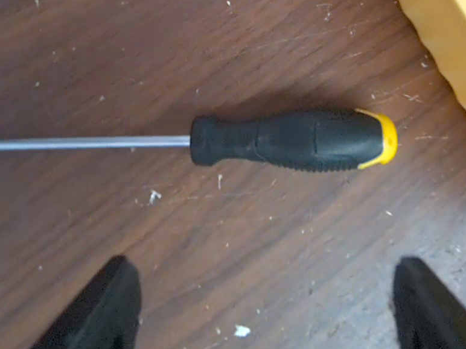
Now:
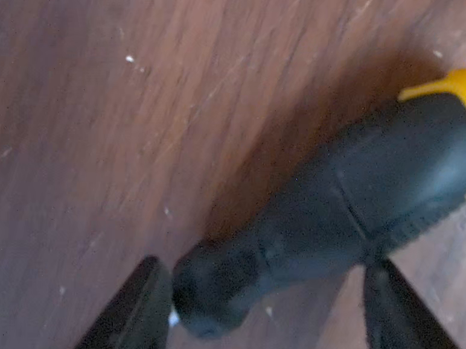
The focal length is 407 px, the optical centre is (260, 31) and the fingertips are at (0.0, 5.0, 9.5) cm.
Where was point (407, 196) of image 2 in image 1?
[339, 148]
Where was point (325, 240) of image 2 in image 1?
[294, 147]
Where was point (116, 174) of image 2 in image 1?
[181, 54]
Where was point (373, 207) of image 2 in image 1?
[324, 145]
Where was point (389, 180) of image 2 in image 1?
[336, 137]
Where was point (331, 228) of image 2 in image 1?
[300, 143]
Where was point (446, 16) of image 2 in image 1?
[384, 82]
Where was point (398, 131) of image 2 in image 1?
[351, 121]
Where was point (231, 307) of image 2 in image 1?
[222, 152]
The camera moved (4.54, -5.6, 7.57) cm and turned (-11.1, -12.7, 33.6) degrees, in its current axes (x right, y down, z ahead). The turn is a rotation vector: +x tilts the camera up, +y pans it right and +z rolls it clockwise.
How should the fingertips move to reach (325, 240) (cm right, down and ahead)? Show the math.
In image 1: (294, 147)
Lens distortion: small
Without the rotation = (294, 147) rotated by (11.1, 12.7, -33.6) degrees = (420, 8)
Parallax in y = 8 - 240 = -232 px
Pixels from centre = 8 - 31 = -23 px
Depth = (focal length * move down - pixels from centre * move ahead) / parallax = (407 * (-5.6) - (-23) * 7.57) / (-232) = (-2279.2 - (-174.11)) / (-232) = -2105.09 / (-232) = 9.1 cm
Right of the camera: about 1.4 cm
Down from the camera: about 4.3 cm
From the fingertips = (right, down, depth) - fingertips = (1.4, 4.3, 9.1) - (0.0, 5.0, 9.5) = (1.4, -0.7, -0.4) cm
Between the fingers? yes
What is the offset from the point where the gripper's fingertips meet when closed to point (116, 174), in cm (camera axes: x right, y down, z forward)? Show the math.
In image 1: (181, 54)
Lens distortion: small
Without the rotation = (181, 54) rotated by (11.1, 12.7, -33.6) degrees = (270, -7)
Parallax in y = -7 - 174 = -181 px
Pixels from centre = -7 - 31 = -38 px
Depth = (focal length * move down - pixels from centre * move ahead) / parallax = (407 * (-5.6) - (-38) * 7.57) / (-181) = (-2279.2 - (-287.66)) / (-181) = -1991.54 / (-181) = 11.0 cm
Right of the camera: about -3.9 cm
Down from the camera: about 3.6 cm
From the fingertips = (right, down, depth) - fingertips = (-3.9, 3.6, 11.0) - (0.0, 5.0, 9.5) = (-3.9, -1.4, 1.5) cm
Between the fingers? no
